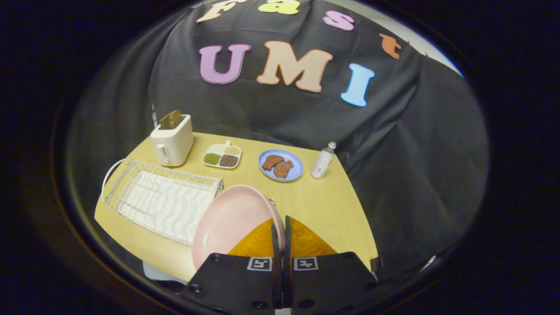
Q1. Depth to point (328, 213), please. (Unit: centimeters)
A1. 50.3 cm

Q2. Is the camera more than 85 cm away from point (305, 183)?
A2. no

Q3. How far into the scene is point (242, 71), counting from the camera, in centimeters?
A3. 60.0 cm

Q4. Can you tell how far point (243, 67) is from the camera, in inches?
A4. 23.0 in

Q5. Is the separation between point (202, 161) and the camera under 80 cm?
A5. yes

